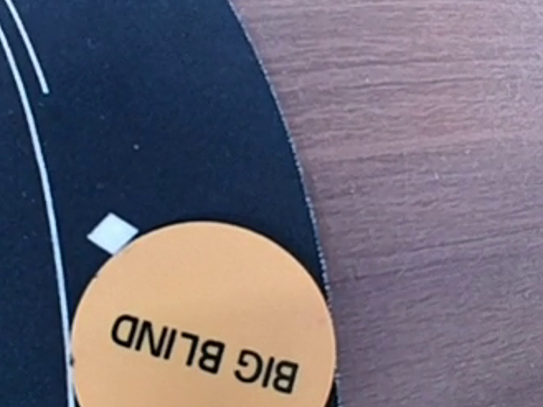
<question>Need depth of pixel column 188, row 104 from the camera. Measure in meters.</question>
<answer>0.116 meters</answer>
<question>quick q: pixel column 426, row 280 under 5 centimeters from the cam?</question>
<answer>no</answer>
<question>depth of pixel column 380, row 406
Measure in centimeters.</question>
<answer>10.5 centimeters</answer>
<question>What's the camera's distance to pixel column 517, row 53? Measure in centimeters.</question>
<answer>13.8 centimeters</answer>
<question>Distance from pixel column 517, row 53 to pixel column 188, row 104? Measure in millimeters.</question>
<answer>89 millimeters</answer>
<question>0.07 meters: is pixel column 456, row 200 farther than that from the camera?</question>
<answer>yes</answer>
